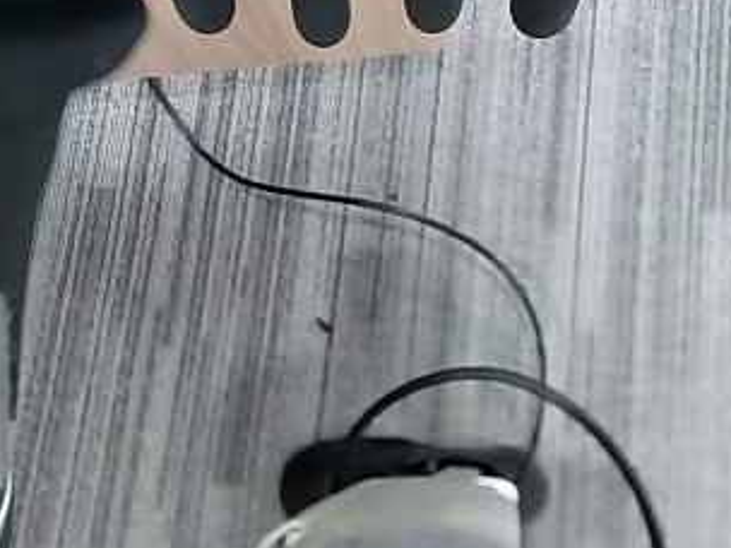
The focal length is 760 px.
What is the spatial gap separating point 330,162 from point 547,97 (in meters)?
0.171

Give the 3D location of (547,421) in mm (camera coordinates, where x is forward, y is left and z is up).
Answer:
(565, -125, -103)

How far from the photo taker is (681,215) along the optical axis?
22.67 inches

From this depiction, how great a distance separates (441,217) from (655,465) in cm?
22.3

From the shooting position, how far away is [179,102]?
591 millimetres

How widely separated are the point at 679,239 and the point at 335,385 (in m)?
0.270

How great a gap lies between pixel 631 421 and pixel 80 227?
432 millimetres

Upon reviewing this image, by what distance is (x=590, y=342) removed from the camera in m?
0.570

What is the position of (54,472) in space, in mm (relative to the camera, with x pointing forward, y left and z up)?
(567, 235, -149)

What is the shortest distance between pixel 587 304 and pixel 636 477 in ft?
0.395

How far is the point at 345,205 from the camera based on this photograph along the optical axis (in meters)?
0.581

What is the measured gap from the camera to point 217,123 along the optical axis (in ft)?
1.931

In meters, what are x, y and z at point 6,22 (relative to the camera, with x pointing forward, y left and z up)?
(0.048, 0.025, 0.017)

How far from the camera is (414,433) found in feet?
1.858

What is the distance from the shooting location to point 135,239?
1.911ft

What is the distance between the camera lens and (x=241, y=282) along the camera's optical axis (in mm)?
578

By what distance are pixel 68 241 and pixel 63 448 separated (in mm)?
157

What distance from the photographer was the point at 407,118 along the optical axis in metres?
0.585
